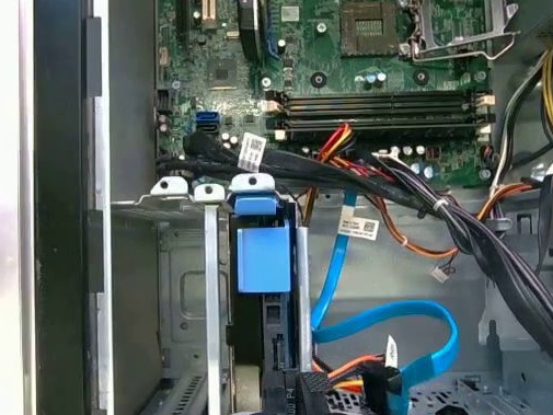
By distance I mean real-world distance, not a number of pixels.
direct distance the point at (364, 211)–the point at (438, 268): 3.7 inches
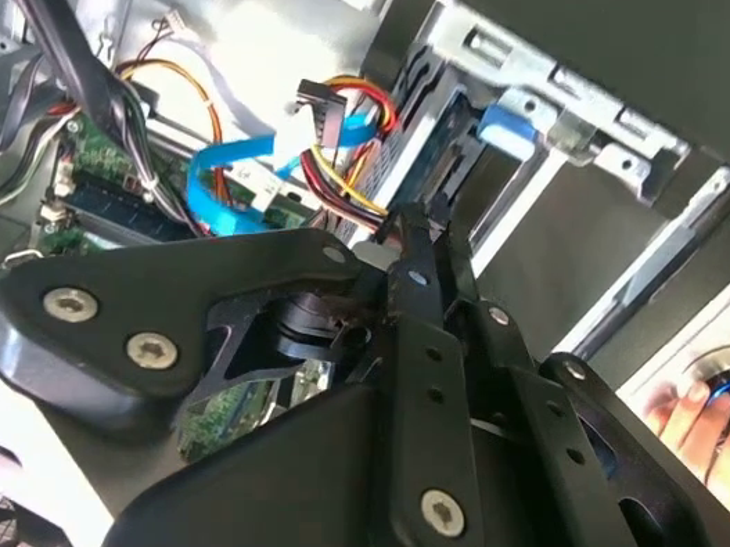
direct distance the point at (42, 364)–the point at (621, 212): 8.0 inches
